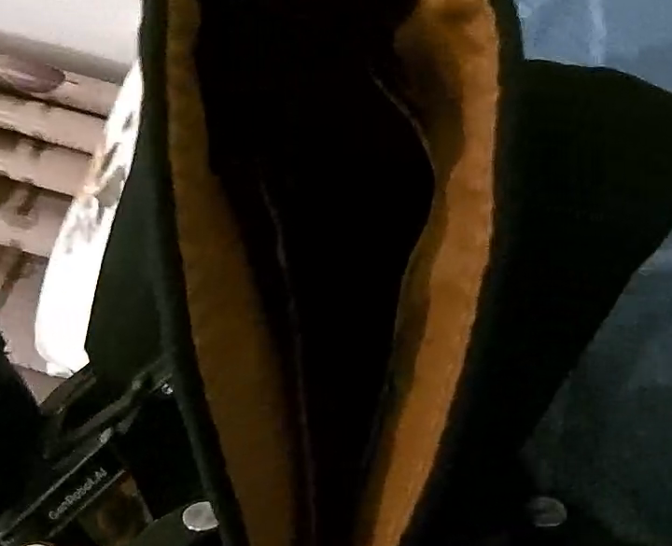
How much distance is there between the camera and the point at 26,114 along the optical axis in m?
1.004

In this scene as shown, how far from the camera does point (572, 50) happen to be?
0.684 ft

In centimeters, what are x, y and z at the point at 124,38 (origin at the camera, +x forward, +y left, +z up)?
(99.8, 41.3, 44.8)

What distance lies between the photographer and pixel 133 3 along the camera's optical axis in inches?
34.67

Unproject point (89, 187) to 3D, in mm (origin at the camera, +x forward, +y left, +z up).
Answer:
(890, 411, 140)

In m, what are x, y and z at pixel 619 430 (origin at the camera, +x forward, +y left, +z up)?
(0.157, -0.086, -0.049)

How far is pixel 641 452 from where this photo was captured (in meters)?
0.147

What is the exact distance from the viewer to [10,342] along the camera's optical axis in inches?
38.18

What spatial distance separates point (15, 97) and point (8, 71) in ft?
0.187

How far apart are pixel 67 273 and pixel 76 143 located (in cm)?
33.7

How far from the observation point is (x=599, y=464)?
0.161 metres

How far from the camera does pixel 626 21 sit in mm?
183

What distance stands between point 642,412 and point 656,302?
1.31 inches

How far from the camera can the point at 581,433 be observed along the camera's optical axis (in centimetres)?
17.0

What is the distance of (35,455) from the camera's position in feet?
0.706

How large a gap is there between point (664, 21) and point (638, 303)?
0.333 ft
